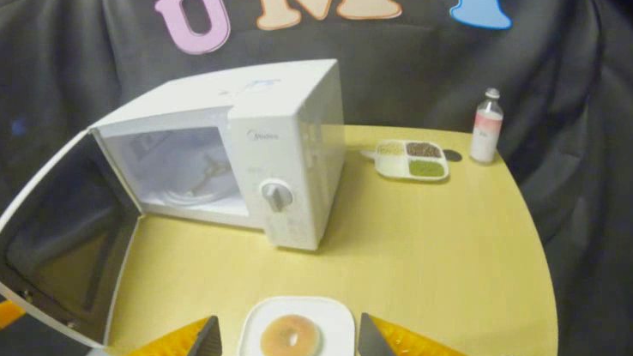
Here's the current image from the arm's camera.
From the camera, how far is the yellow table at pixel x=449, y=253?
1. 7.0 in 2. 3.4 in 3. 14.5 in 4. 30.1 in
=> 3
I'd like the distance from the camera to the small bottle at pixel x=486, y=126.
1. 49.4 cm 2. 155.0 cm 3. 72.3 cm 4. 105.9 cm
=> 1
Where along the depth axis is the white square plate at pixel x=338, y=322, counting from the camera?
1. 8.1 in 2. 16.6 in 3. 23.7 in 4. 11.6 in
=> 4
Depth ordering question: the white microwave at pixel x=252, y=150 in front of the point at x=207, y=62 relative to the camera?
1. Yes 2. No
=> 1
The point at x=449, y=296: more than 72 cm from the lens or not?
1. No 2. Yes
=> 1
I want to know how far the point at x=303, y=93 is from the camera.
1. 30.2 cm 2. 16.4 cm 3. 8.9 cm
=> 1
